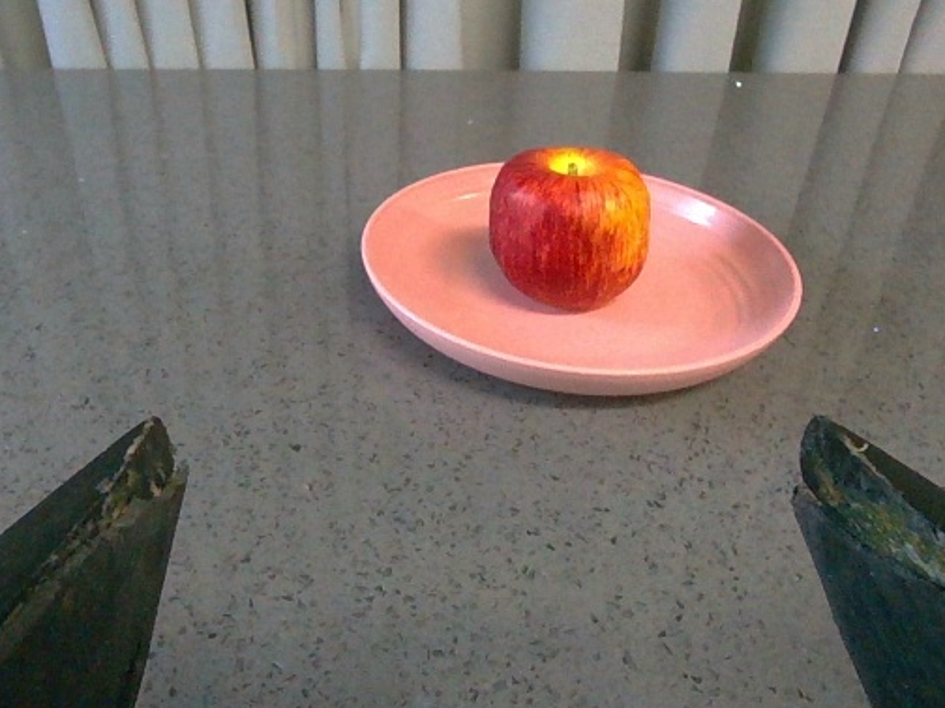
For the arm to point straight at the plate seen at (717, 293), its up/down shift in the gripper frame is 11 cm down.
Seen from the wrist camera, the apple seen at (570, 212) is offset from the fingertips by 6 cm to the right.
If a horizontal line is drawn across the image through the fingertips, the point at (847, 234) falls above it.
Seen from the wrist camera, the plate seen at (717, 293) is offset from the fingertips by 13 cm to the right.
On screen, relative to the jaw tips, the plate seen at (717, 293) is higher.
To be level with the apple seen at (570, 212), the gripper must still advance 19 cm.
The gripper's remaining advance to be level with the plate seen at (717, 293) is 21 cm.
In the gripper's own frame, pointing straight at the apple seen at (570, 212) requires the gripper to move down.
